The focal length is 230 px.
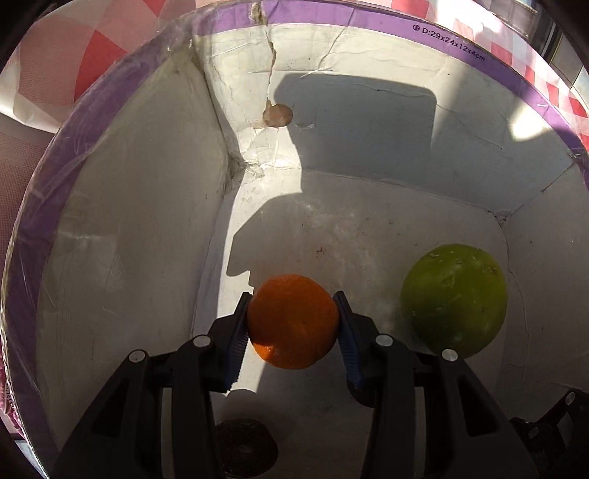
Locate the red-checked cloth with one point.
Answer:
[99, 52]

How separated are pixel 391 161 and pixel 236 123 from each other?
0.334 feet

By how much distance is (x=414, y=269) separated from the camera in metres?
0.108

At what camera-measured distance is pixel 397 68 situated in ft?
0.250

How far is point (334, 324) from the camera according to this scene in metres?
0.094

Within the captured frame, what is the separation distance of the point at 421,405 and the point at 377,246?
0.114m

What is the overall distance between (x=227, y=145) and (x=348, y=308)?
121mm

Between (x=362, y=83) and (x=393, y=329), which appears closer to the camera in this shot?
(x=362, y=83)

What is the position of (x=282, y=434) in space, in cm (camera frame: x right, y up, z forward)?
(-0.7, -11.9, 10.4)

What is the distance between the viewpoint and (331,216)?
0.481 feet

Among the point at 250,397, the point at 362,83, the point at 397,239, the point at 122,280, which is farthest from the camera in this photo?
the point at 397,239

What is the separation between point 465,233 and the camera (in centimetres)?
13.8

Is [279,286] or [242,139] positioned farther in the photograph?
[242,139]

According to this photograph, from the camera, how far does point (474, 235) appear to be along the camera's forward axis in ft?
0.450

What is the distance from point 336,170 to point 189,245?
0.358 feet

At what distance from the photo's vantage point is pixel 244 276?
13.7 centimetres

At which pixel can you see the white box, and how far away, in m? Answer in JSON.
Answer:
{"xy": [110, 228], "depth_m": 0.060}

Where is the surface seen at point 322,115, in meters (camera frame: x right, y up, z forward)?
(0.016, 0.072, 0.113)

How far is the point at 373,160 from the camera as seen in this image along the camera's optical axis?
0.451 feet
